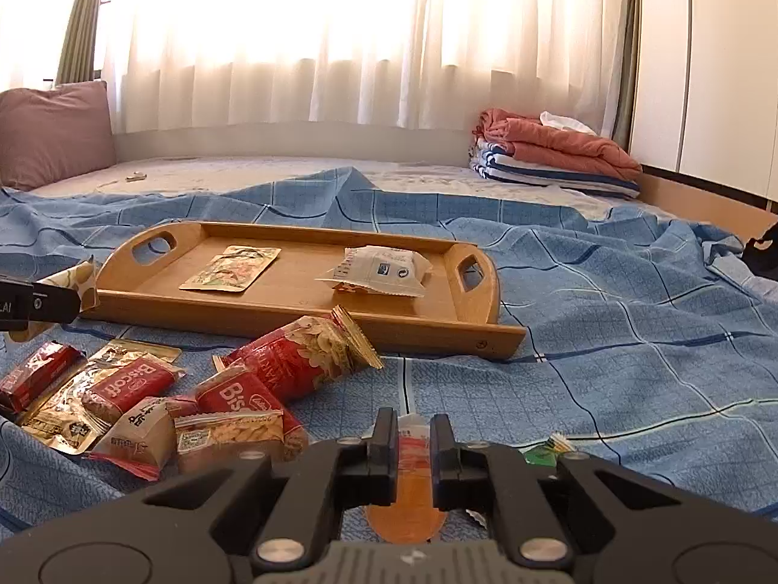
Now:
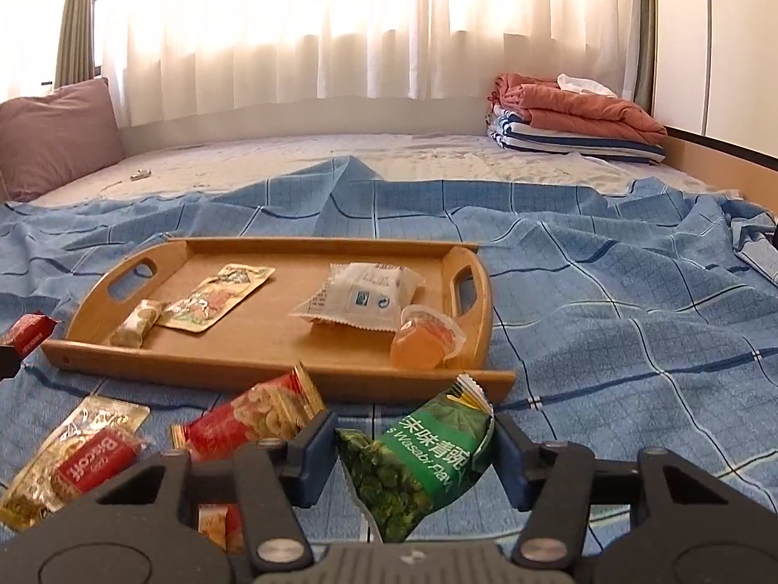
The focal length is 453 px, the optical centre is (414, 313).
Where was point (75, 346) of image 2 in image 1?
[105, 293]
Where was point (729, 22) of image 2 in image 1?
[707, 65]
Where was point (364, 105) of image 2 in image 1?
[354, 131]
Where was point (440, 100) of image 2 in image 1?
[427, 130]
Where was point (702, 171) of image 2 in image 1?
[674, 206]
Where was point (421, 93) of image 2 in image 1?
[410, 122]
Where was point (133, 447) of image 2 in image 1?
[172, 373]
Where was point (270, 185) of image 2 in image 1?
[276, 187]
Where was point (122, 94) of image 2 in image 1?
[119, 100]
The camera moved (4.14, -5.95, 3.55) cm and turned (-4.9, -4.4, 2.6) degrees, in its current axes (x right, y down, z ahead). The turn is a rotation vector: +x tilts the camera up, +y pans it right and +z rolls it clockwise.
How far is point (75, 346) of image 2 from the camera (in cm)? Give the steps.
Match in image 1: (105, 293)
Lens distortion: too large to triangulate
Estimated depth ≈ 28.6 cm
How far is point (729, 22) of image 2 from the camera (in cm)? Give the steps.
Match in image 1: (707, 65)
Lens distortion: too large to triangulate
Estimated depth ≈ 82.2 cm
